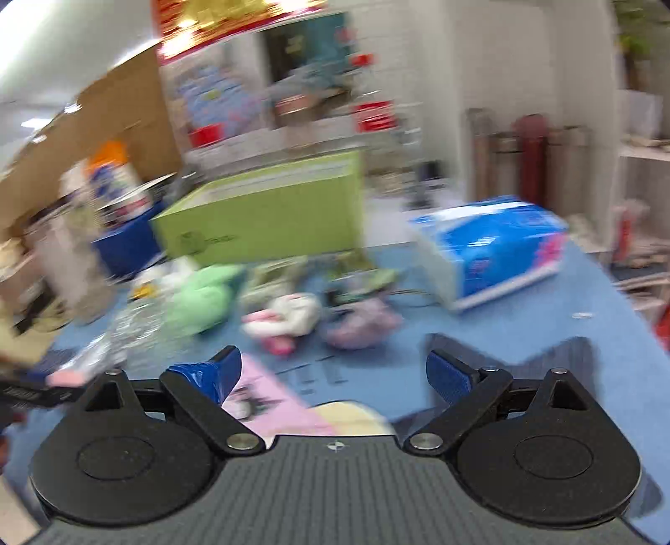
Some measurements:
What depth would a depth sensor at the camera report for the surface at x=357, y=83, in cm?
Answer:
Maybe 52.5cm.
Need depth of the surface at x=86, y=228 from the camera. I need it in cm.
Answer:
The depth is 63.2cm.
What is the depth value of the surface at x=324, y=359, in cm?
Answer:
It's about 25.2cm away.
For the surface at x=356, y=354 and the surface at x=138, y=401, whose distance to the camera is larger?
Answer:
The surface at x=356, y=354 is the more distant one.
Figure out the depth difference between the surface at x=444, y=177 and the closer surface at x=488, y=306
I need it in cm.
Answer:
Around 27.5cm, I think.
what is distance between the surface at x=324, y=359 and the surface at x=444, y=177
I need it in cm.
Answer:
Best guess: 43.2cm.
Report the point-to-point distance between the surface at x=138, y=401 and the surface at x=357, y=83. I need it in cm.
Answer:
Just about 62.0cm.
